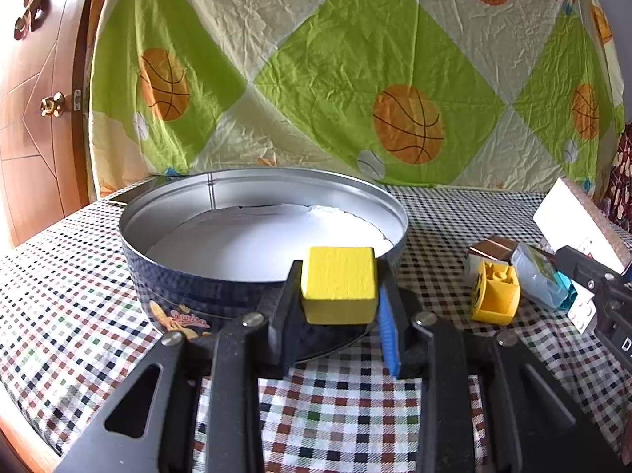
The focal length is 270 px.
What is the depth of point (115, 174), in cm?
49.6
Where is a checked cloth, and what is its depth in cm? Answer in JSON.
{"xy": [348, 419], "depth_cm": 11.2}
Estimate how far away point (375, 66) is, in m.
0.467
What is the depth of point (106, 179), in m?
0.476
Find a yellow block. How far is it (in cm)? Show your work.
Pixel: (338, 283)
Endpoints: (301, 285), (377, 285)
Span in the image = 377 - 301 = 76 px
True span: about 2.9 cm
Distance = focal length * true span / span in the image = 270 * 2.9 / 76 = 10.3 cm
